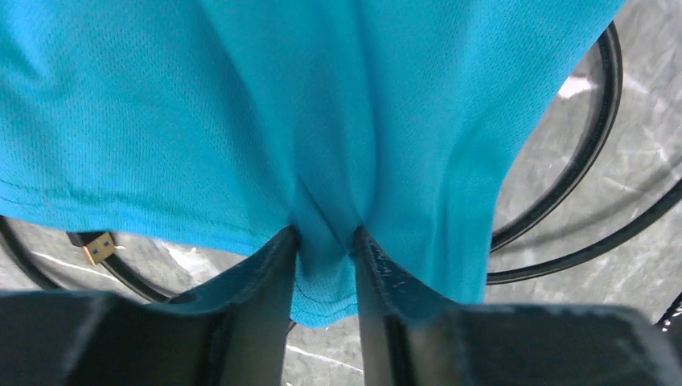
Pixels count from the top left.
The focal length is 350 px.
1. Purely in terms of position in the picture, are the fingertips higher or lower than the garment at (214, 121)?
lower
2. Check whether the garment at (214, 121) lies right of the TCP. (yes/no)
no
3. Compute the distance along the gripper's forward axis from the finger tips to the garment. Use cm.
around 2.3 cm
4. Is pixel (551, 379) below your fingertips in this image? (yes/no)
yes
